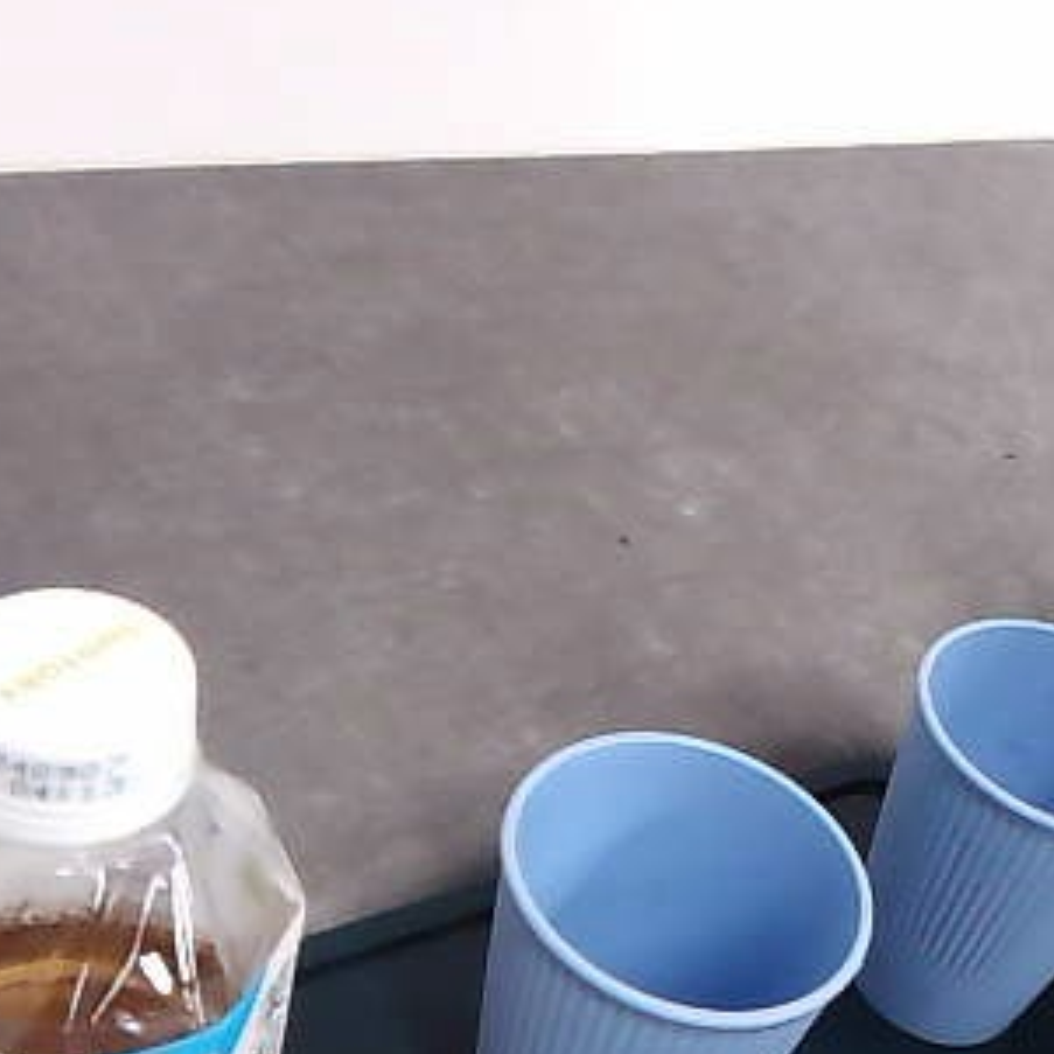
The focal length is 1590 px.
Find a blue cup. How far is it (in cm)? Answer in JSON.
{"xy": [1052, 772], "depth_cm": 46.7}
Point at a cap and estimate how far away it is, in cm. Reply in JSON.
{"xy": [64, 740], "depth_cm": 18.9}
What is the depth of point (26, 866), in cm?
20.1
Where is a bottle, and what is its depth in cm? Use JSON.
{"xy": [64, 905], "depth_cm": 20.5}
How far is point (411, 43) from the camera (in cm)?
75.2
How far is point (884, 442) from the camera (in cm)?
73.5
